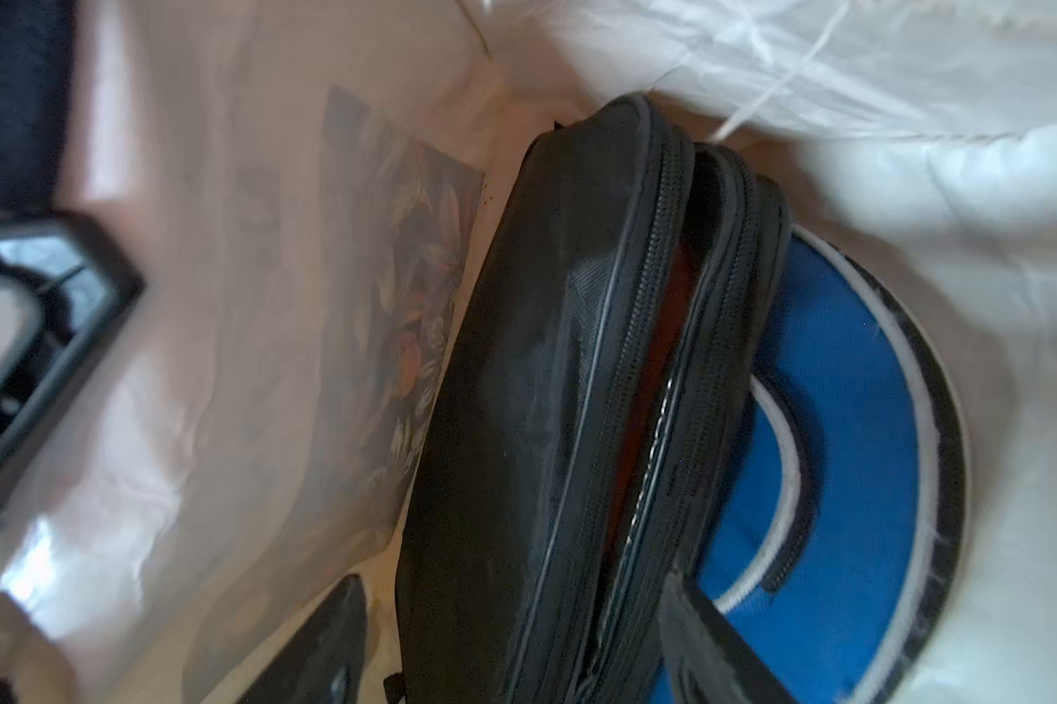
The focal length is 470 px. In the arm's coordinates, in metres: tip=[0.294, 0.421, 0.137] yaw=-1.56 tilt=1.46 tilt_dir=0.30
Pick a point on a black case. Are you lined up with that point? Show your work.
Black case: pixel (559, 364)
Where the gripper would land if lowered straight down: (905, 662)
Offset right in the picture: about -0.003 m
Offset up in the picture: about 0.070 m
Picture right, in the arm's axes = (cos(yaw), sin(yaw)) = (cos(-1.56), sin(-1.56)) = (0.011, -1.000)
Picture up, in the arm's axes = (-sin(yaw), cos(yaw)) = (1.000, 0.011)
Move = offset right * picture right + offset up * picture up = -0.003 * (0.011, -1.000) + 0.070 * (1.000, 0.011) = (0.070, 0.004) m
Target = tip + move = (0.294, 0.421) + (0.070, 0.004) = (0.364, 0.425) m
Distance to move = sqrt(0.070^2 + 0.004^2) = 0.070 m
Lined up (within 0.02 m)? 0.070 >= 0.02, so no
